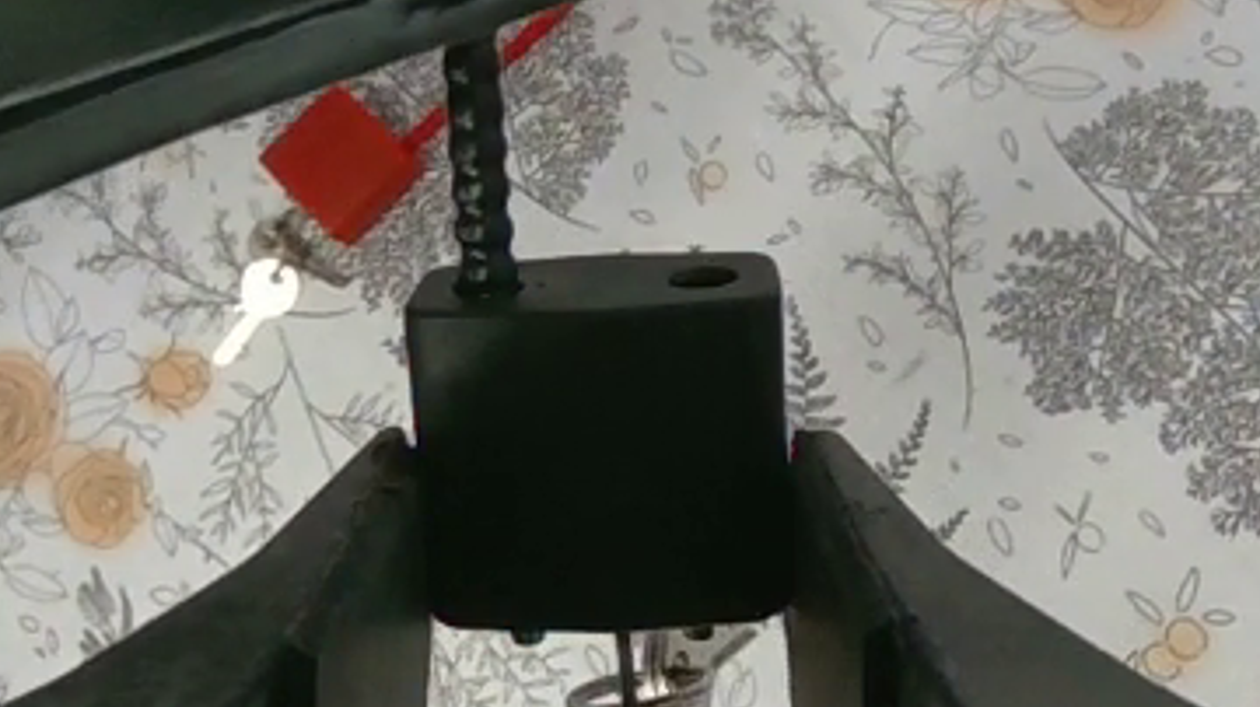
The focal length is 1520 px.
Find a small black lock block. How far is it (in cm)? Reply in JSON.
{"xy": [596, 439], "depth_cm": 13.1}
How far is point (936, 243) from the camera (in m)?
0.386
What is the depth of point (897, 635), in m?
0.092
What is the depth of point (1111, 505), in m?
0.366
